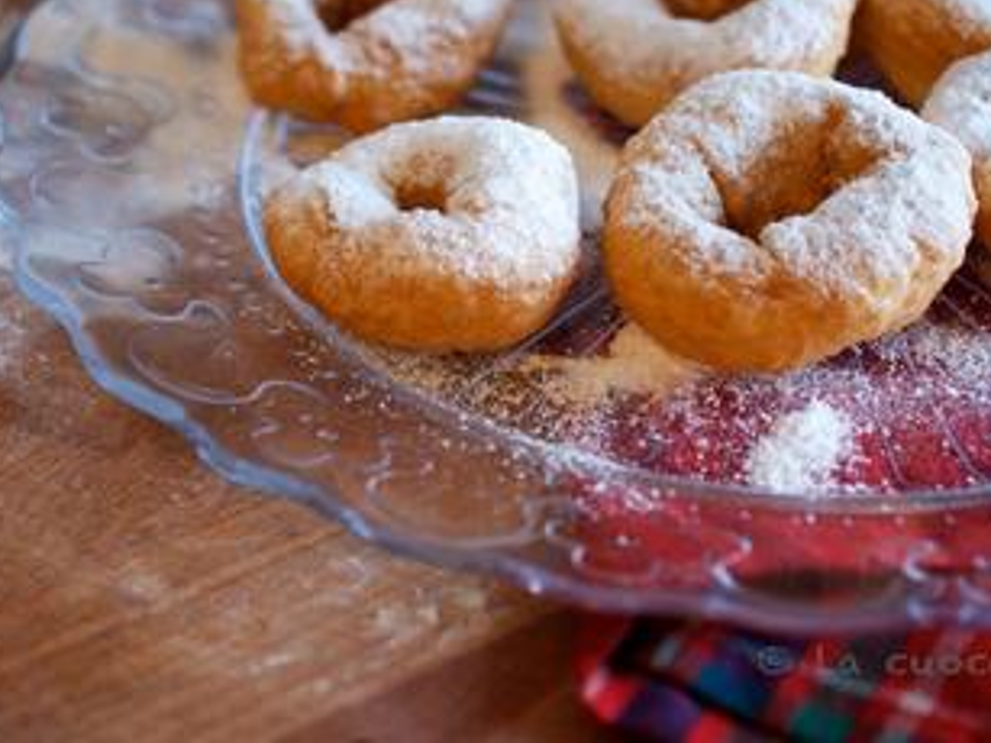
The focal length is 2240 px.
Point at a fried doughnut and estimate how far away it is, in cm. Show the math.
Position in the image: (782, 221)
Opposite edges: (605, 247), (970, 192)
Apparent span = sqrt((970 - 605)^2 + (247 - 192)^2) = 369 px
Actual span ≈ 7.7 cm
Depth = focal length * actual span / apparent span = 2240 * 7.7 / 369 = 46.7 cm
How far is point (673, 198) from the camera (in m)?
0.47
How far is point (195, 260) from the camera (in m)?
0.50
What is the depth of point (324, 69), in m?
0.53
